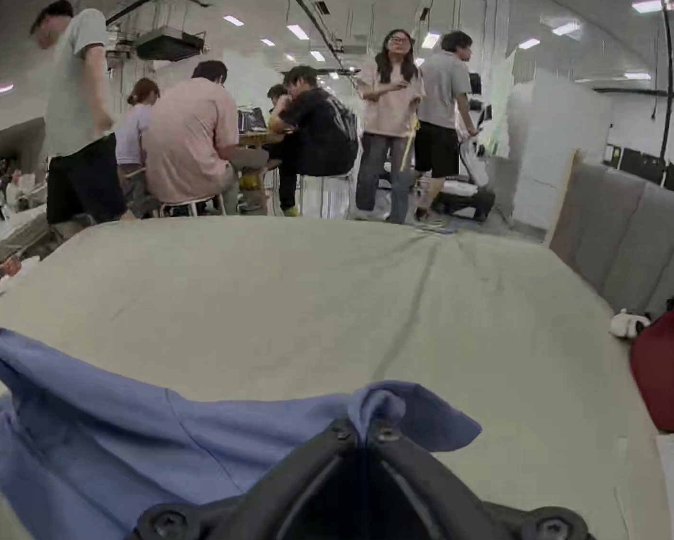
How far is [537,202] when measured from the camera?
2363 millimetres

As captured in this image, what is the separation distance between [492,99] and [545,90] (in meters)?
0.78

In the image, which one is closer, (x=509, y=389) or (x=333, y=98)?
(x=509, y=389)

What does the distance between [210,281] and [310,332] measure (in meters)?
0.27

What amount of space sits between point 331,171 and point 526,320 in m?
1.66

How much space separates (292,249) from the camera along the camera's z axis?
2.239 feet

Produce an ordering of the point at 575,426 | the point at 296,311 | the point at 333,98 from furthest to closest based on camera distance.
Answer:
the point at 333,98 → the point at 296,311 → the point at 575,426

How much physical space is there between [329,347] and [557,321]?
47.7 cm

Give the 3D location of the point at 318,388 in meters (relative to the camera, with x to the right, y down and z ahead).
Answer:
(-0.027, 0.150, 0.325)

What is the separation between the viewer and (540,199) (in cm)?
233.8

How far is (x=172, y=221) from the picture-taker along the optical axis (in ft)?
2.98

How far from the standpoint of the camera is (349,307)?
1.561 ft

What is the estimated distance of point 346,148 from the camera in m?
1.79

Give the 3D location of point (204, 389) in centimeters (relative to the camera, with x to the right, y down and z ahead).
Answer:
(-18.0, 15.1, 31.2)

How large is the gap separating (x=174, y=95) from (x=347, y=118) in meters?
1.16

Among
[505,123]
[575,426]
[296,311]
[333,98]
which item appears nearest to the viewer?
[575,426]

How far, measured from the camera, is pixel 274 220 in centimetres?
87.5

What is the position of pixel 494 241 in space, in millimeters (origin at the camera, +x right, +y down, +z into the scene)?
(522, -107, 807)

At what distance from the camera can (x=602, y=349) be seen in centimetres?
35.2

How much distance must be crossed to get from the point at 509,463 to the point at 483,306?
0.33 m

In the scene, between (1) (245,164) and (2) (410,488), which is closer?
(2) (410,488)

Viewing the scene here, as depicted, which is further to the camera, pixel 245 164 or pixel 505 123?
pixel 505 123

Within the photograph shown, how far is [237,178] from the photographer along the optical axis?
70.20 inches
